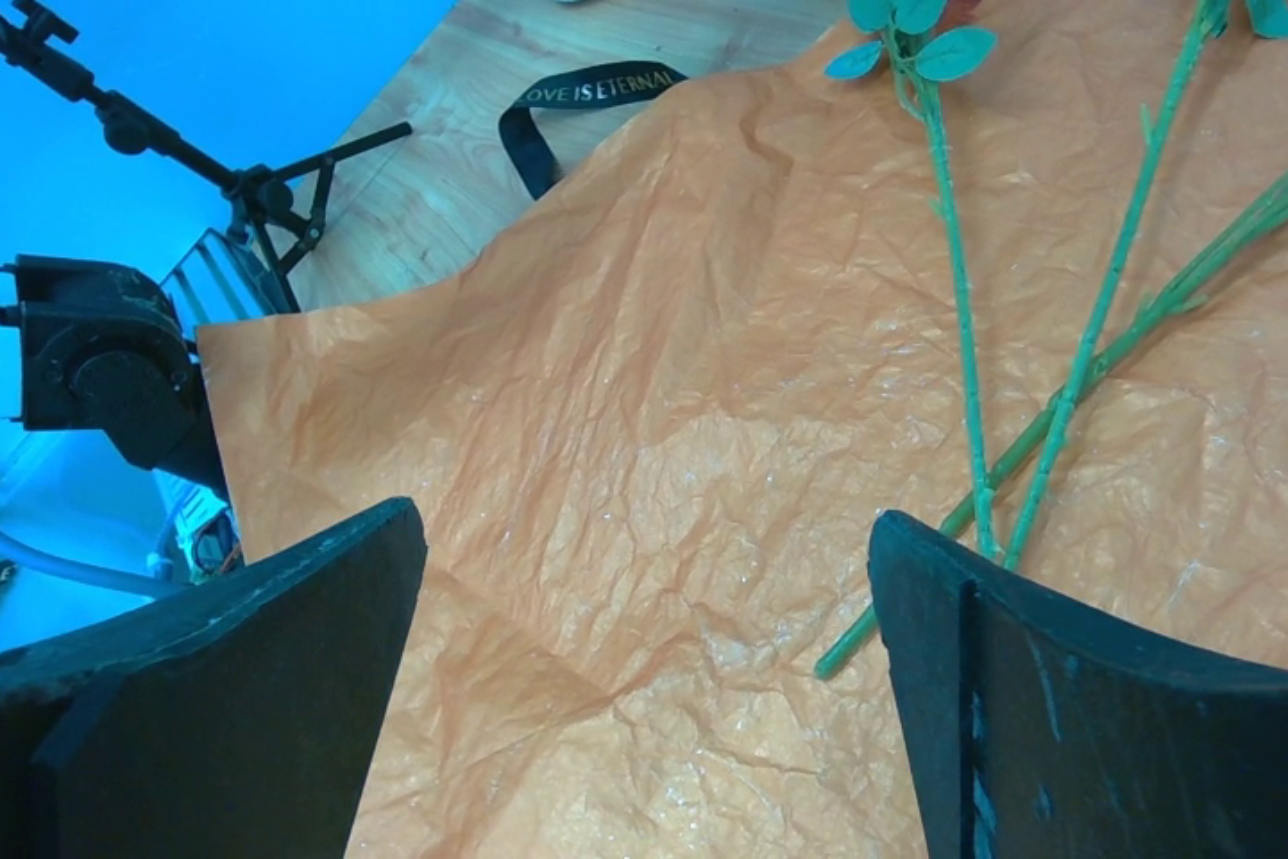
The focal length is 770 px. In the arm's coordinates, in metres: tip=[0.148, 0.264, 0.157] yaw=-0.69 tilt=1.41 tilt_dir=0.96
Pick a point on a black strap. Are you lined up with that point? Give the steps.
Black strap: pixel (610, 85)
Where the gripper would land, going straight down: (850, 660)
Gap right in the image ≈ -0.101 m
Gap up in the image ≈ 0.342 m
Image right, in the arm's axes = (cos(yaw), sin(yaw)) = (cos(-0.69), sin(-0.69)) = (0.771, -0.637)
Image up, in the arm's axes = (-sin(yaw), cos(yaw)) = (0.637, 0.771)
Move = gap right · image right + gap up · image up = -0.101 · (0.771, -0.637) + 0.342 · (0.637, 0.771) = (0.140, 0.328) m
New position = tip + move = (0.148, 0.264) + (0.140, 0.328) = (0.288, 0.592) m
Length of the move = √(0.140² + 0.328²) = 0.357 m
Lined up (within 0.02 m)? 0.357 ≥ 0.02, so no
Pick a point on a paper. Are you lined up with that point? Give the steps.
Paper: pixel (652, 403)
Where the gripper would land, going straight down: (850, 660)
Gap right in the image ≈ -0.074 m
Gap up in the image ≈ 0.118 m
Image right, in the arm's axes = (cos(yaw), sin(yaw)) = (cos(-0.69), sin(-0.69)) = (0.771, -0.637)
Image up, in the arm's axes = (-sin(yaw), cos(yaw)) = (0.637, 0.771)
Move = gap right · image right + gap up · image up = -0.074 · (0.771, -0.637) + 0.118 · (0.637, 0.771) = (0.018, 0.138) m
New position = tip + move = (0.148, 0.264) + (0.018, 0.138) = (0.166, 0.402) m
Length of the move = √(0.018² + 0.138²) = 0.139 m
Lined up (within 0.02 m)? 0.139 ≥ 0.02, so no
